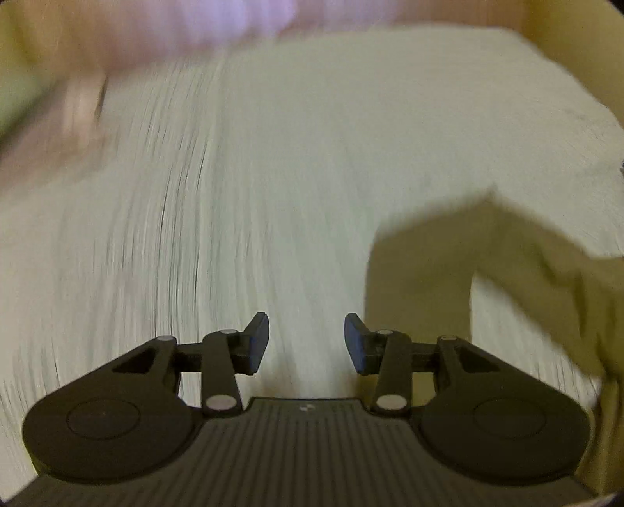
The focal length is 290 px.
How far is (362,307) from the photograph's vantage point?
0.888ft

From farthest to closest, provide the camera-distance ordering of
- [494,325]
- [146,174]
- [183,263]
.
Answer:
[146,174] > [183,263] > [494,325]

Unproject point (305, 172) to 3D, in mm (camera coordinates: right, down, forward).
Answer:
(1, -110, 362)

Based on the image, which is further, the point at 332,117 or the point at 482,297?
the point at 332,117

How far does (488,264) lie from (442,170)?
143 millimetres

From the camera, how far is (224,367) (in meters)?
0.080

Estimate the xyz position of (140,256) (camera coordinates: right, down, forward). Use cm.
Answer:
(-20.2, -0.5, 32.2)

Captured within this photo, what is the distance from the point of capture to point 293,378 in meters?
0.244

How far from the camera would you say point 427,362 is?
0.294 feet

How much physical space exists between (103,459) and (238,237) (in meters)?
0.295

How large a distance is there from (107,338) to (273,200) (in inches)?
10.04

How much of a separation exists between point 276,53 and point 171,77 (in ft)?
0.905

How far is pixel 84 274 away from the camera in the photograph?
0.309 m

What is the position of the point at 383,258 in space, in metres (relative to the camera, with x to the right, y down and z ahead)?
(0.080, -0.002, 0.294)

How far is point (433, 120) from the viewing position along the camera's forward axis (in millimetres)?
398

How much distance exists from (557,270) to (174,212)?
489 mm

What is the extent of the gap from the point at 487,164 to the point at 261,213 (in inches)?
12.70

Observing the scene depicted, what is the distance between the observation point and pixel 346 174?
0.355 m

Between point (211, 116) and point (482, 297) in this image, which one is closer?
point (482, 297)

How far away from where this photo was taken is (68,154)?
42.1cm

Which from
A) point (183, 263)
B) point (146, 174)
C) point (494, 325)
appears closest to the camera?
point (494, 325)

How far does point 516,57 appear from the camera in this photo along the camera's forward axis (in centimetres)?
52.6

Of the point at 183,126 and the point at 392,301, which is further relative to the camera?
the point at 183,126
